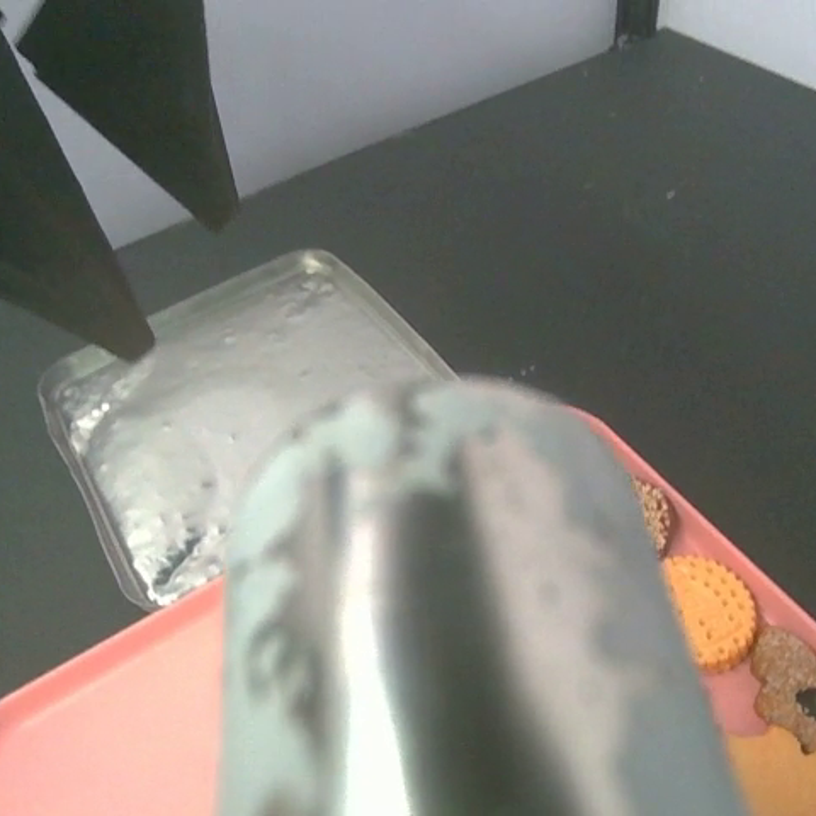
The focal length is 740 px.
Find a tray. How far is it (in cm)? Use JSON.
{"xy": [289, 339], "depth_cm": 42.4}
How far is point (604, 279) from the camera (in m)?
0.44
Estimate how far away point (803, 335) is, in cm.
39.9
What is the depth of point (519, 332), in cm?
41.7
